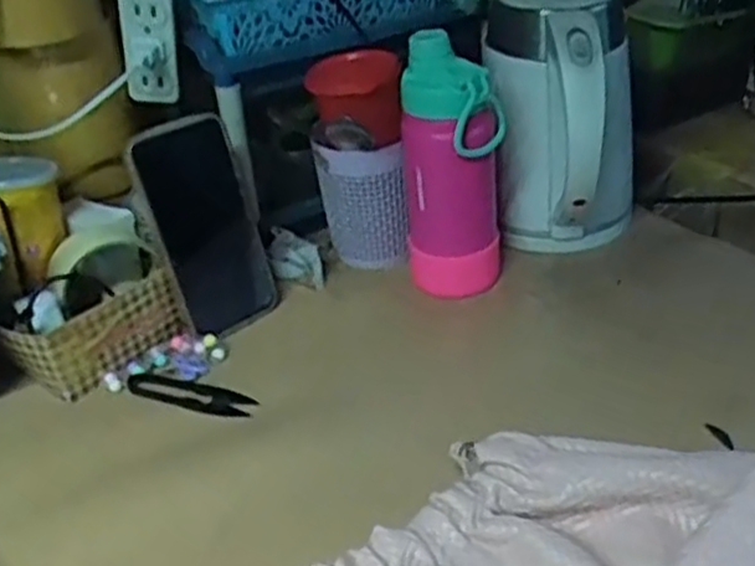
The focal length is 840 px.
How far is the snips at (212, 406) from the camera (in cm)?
61.1
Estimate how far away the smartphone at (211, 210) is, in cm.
65.0
